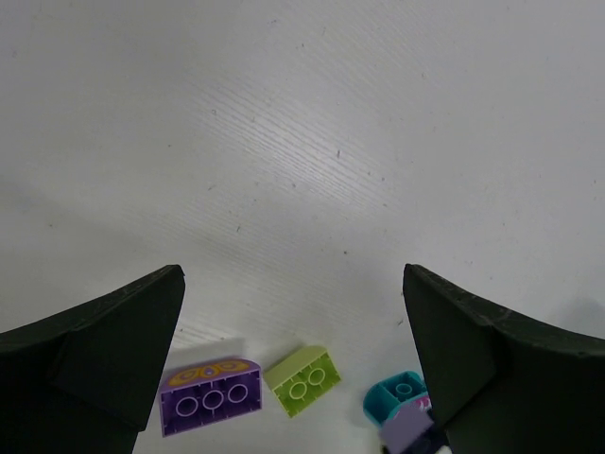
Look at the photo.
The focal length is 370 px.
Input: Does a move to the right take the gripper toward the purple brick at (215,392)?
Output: No
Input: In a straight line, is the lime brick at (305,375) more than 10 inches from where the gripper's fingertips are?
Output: No
